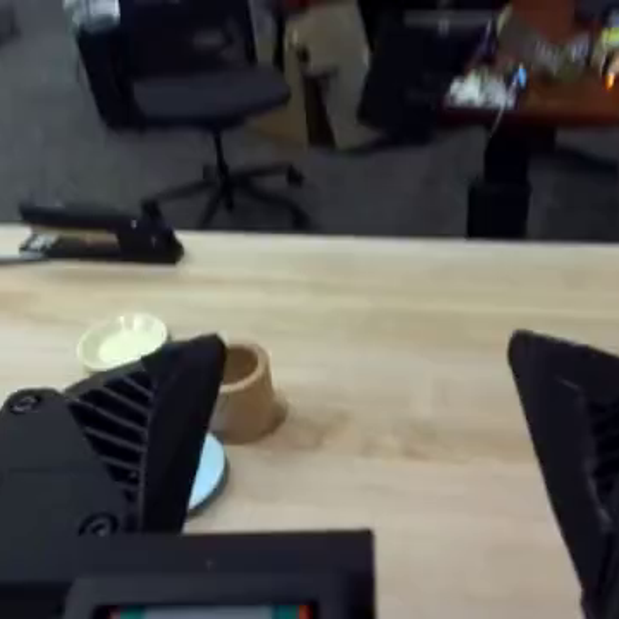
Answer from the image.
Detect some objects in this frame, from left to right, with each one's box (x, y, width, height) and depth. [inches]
black stapler: [19, 201, 165, 64], 27.0 in
pale yellow plate: [76, 313, 93, 58], 23.2 in
black office chair: [119, 0, 192, 230], 108.8 in
light blue plate: [187, 433, 40, 81], 18.1 in
wooden cup: [210, 342, 75, 102], 18.4 in

